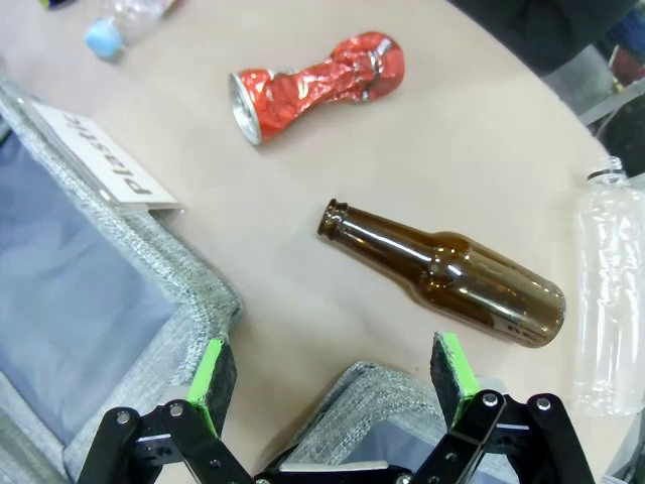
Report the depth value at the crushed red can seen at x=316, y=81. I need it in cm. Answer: 23.1
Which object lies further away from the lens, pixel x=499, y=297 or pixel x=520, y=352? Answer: pixel x=520, y=352
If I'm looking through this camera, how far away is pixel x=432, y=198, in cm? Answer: 27.8
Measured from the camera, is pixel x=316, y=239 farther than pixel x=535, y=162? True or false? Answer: false
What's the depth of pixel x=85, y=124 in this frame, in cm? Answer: 22.3
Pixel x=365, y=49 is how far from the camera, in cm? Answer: 23.9
